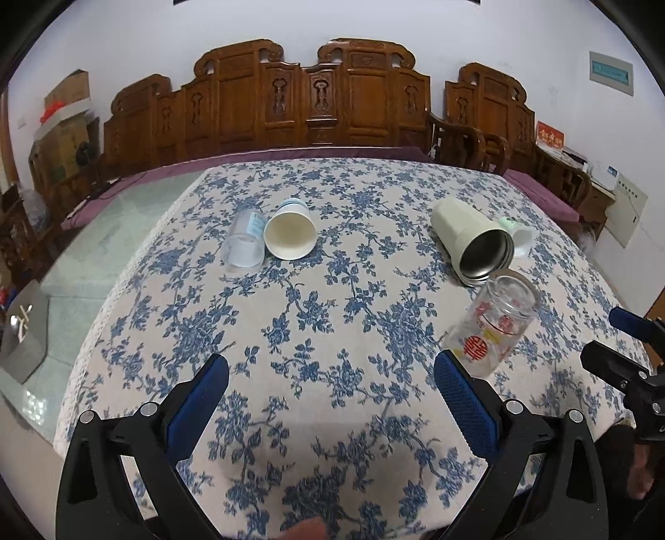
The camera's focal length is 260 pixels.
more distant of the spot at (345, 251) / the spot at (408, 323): the spot at (345, 251)
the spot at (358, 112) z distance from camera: 112.8cm
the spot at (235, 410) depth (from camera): 19.8cm
